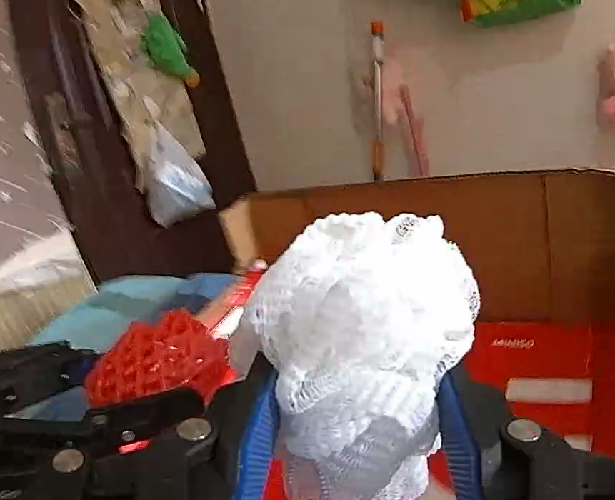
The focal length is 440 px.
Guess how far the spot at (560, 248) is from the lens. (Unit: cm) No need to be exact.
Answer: The spot at (560, 248) sits about 29 centimeters away.
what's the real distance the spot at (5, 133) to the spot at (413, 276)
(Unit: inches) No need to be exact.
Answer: I get 47 inches.
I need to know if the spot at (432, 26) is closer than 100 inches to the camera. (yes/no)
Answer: yes
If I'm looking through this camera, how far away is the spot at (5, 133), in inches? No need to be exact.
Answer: 36 inches, roughly.
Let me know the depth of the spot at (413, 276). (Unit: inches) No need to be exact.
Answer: Its depth is about 4 inches.
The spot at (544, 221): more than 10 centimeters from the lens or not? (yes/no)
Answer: yes
